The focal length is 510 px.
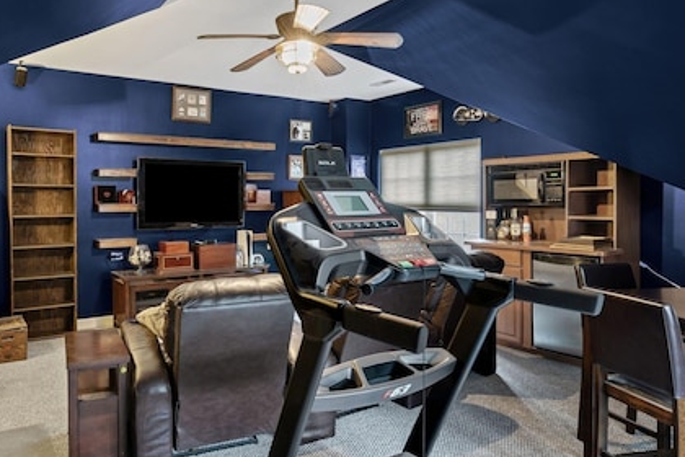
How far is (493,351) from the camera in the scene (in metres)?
4.21

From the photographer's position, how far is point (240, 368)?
246cm

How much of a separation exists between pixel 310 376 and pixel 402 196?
5.44 m

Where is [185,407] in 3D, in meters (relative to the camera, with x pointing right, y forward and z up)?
(-0.77, 2.38, -0.87)

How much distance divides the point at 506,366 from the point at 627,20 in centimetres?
283

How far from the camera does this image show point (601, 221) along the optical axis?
191 inches

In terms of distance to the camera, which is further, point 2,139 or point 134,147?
point 134,147

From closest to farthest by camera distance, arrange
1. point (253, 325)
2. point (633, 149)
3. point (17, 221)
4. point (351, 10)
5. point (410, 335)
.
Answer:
point (410, 335)
point (253, 325)
point (633, 149)
point (351, 10)
point (17, 221)

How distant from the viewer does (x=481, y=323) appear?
1855 millimetres

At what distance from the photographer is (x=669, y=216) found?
178 inches

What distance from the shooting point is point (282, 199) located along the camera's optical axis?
658 cm

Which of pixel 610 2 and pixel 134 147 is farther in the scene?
pixel 134 147

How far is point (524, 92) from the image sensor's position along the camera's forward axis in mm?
3346

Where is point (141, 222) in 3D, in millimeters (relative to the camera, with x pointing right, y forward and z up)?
(-2231, 5337, 62)

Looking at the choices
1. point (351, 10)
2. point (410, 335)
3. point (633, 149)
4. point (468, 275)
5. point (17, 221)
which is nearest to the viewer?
point (410, 335)

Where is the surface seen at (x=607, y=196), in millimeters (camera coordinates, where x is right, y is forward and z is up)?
(2338, 4900, 286)

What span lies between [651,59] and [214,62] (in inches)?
143

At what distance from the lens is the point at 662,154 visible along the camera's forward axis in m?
2.97

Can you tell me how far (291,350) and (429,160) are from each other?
4233 mm

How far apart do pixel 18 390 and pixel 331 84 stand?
14.5ft

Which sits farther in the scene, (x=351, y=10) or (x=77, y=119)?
(x=77, y=119)

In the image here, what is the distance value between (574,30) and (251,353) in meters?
2.28

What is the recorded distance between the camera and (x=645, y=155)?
307 cm
